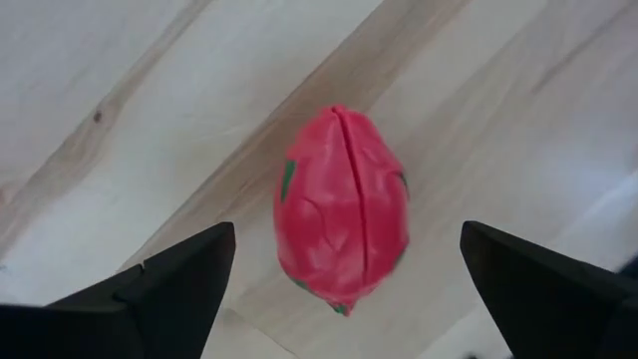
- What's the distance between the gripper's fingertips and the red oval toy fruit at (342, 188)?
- Around 22 millimetres, I'd say.
